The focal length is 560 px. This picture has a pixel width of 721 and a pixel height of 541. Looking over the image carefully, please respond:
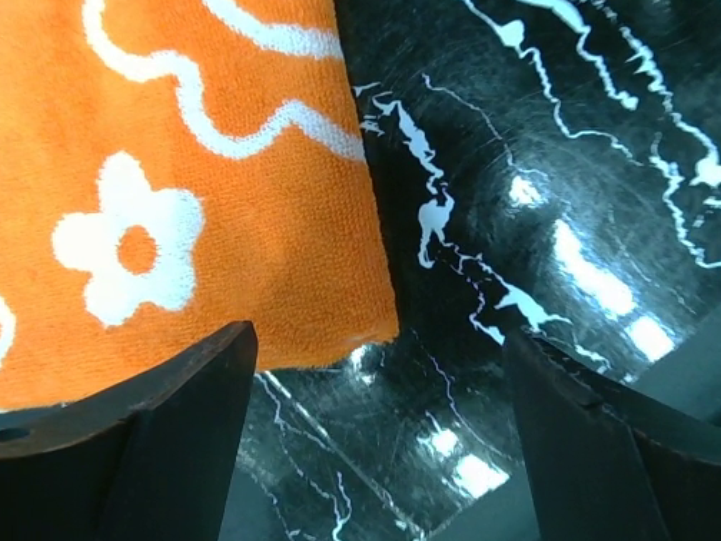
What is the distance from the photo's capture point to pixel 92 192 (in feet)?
0.55

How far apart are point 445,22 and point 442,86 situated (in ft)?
0.06

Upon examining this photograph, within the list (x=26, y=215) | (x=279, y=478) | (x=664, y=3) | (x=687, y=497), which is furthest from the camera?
(x=279, y=478)

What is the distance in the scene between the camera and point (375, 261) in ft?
0.53

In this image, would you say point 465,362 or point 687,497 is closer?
point 687,497

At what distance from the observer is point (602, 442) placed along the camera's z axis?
0.09 metres

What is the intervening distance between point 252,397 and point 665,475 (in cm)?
14.4

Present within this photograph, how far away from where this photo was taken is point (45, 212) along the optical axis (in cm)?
17.2

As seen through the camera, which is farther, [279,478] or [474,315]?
[279,478]

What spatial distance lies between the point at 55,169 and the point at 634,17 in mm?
172

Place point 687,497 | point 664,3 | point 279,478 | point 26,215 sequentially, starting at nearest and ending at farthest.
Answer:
point 687,497 → point 664,3 → point 26,215 → point 279,478

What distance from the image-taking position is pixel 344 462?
0.19 meters

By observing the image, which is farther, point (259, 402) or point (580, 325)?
point (259, 402)

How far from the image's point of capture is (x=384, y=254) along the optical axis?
164mm

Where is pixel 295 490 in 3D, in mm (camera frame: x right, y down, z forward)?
(-22, 76, 193)

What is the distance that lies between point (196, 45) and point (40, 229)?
0.07 m

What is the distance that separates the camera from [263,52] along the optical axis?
0.493 feet

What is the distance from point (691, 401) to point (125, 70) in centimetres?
19.4

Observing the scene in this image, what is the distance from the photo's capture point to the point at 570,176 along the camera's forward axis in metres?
0.16

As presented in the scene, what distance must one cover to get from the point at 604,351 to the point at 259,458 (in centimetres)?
11.9

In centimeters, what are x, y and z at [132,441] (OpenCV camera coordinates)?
(-3.3, 2.5, 8.1)

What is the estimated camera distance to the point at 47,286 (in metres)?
0.18

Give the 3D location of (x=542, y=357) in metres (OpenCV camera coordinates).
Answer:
(0.040, 0.019, 0.120)
